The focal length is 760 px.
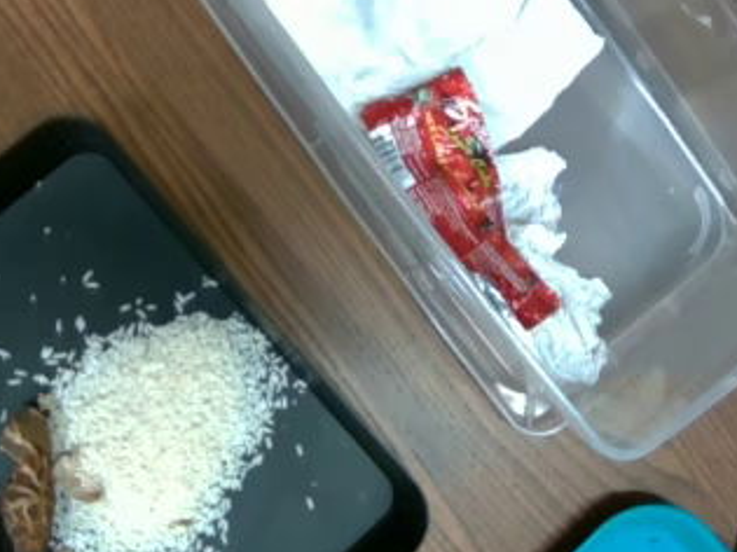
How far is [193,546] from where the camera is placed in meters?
0.388

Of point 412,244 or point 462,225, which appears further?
point 412,244

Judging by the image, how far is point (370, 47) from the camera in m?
0.387

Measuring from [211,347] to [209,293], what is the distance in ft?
0.091

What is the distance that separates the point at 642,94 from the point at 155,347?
304 mm

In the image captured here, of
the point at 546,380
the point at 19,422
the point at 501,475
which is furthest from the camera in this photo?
the point at 501,475

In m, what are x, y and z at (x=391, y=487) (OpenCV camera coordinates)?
(0.013, 0.113, 0.407)

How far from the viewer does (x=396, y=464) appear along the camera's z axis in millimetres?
409

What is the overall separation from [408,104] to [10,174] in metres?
0.202

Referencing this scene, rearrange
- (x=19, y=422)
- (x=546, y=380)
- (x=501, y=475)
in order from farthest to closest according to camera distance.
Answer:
(x=501, y=475), (x=19, y=422), (x=546, y=380)

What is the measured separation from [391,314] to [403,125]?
10.2 cm

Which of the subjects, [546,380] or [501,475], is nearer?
[546,380]

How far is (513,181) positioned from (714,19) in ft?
0.405

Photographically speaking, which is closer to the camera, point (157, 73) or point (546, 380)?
point (546, 380)

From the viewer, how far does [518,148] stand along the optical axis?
0.422 m

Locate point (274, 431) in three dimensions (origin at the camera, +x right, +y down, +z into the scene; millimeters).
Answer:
(-49, 81, 398)

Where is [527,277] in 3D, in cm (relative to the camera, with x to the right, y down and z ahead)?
(7.8, 0.1, 37.3)

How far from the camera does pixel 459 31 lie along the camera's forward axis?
389mm

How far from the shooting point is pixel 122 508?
38.3cm

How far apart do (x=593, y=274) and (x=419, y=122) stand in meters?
0.135

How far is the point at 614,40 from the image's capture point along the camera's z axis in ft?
1.413

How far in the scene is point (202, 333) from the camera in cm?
39.3

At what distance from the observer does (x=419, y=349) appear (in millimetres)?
414
